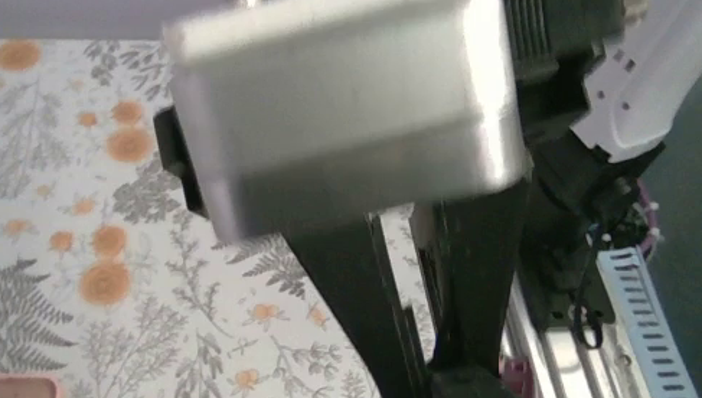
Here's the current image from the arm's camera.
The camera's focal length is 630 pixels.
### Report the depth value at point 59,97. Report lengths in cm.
59.6 cm

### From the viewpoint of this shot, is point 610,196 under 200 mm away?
no

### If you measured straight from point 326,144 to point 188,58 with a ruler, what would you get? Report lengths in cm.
1.9 cm

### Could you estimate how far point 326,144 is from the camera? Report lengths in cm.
7.6 cm

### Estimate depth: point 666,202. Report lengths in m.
0.629 m

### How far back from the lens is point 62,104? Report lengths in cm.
59.1 cm

